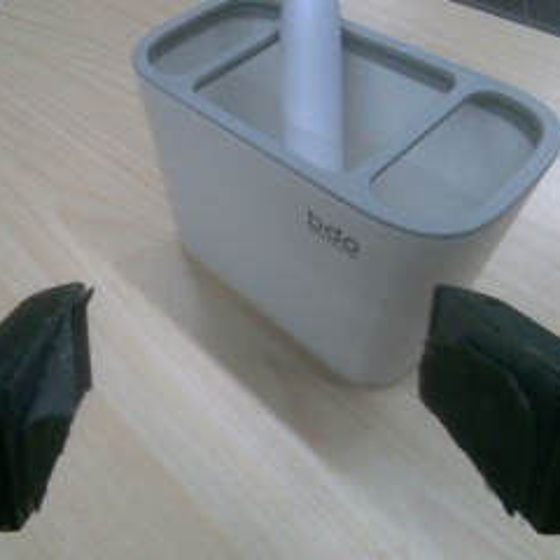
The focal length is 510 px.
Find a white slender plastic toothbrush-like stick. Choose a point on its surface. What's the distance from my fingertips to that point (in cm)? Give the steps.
Where the fingertips would meet: pixel (249, 309), depth ~ 11.2 cm
White slender plastic toothbrush-like stick: pixel (302, 26), depth ~ 19.5 cm
Ahead = object depth - fingertip depth = 19.5 - 11.2 = 8.3 cm
Right of the fingertips ~ 2.7 cm
Down from the fingertips ~ -10.4 cm
Straight-line distance = sqrt(ahead**2 + right**2 + down**2) = sqrt(8.3**2 + 2.7**2 + (-10.4)**2) = 13.6 cm
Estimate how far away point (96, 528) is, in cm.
20.8
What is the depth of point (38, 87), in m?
0.381
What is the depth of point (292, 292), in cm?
21.0
